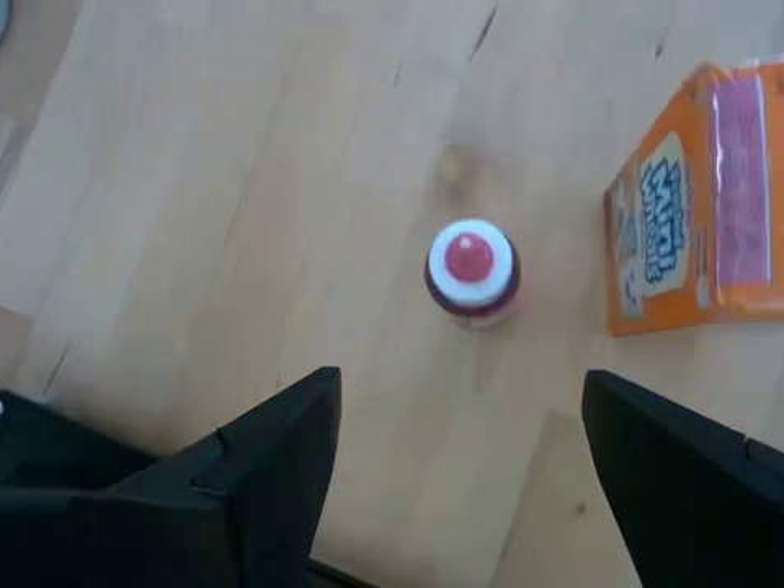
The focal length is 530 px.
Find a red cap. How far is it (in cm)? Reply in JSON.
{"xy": [467, 268], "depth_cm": 16.9}
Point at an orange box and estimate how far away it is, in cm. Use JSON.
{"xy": [748, 187], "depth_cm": 13.5}
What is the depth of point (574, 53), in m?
0.272
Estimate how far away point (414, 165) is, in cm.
27.7
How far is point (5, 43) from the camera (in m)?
0.319
